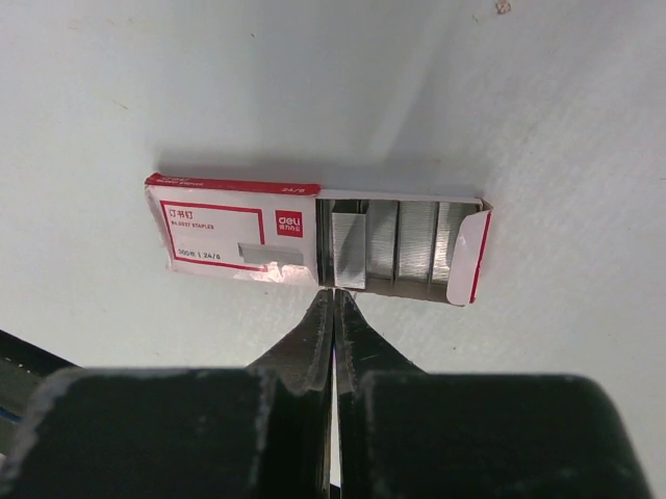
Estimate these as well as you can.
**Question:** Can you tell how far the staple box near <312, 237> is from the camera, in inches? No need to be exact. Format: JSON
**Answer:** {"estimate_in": 6}

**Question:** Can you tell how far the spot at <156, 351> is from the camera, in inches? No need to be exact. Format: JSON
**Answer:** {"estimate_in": 9}

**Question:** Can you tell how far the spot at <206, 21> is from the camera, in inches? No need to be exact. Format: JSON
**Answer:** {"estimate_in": 5}

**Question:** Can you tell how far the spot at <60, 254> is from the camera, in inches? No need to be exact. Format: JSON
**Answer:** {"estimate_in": 8}

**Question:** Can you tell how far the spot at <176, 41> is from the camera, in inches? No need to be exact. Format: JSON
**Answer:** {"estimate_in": 5}

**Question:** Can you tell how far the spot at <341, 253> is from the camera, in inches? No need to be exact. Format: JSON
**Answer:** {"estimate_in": 6}

